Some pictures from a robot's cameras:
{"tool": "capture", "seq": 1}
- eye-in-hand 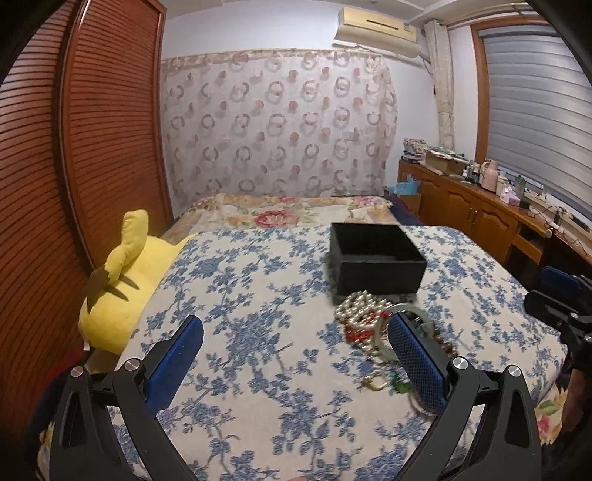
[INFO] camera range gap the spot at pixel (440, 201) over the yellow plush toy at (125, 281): 113 cm.
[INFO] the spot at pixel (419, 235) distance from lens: 48 cm.
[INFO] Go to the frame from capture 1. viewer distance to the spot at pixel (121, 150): 69 cm.
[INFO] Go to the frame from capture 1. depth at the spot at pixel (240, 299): 30 cm.
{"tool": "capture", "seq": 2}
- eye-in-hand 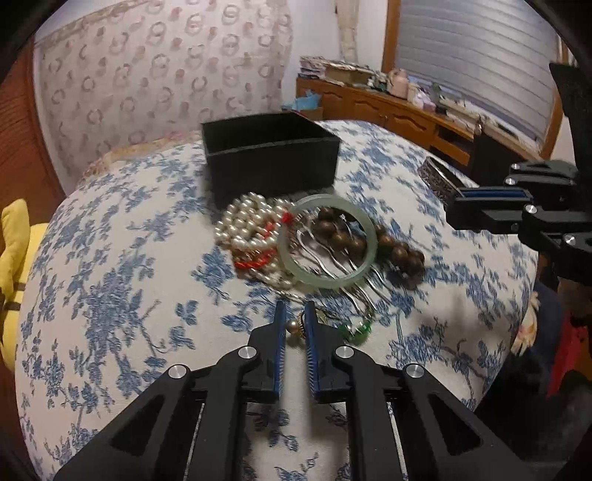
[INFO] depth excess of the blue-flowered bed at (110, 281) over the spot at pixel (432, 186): 3 cm.
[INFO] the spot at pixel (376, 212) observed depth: 21 cm.
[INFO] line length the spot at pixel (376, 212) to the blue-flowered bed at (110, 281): 25 cm.
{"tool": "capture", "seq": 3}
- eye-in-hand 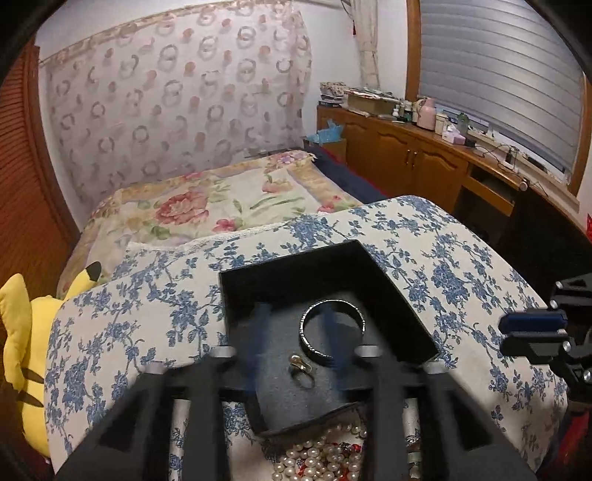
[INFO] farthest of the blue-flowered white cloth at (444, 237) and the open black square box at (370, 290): The blue-flowered white cloth.
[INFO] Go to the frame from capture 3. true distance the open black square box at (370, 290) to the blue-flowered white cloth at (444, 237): 21 cm.
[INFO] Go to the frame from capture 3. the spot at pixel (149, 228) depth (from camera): 79 cm.
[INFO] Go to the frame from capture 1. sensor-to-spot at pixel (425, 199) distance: 179 cm.
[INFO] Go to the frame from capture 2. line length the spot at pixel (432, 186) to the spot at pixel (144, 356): 20 cm.
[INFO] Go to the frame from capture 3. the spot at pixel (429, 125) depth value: 121 cm.
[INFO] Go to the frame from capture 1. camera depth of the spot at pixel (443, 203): 155 cm.
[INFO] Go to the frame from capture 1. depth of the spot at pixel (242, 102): 173 cm.
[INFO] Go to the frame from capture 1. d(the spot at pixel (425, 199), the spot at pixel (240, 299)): 201 cm.
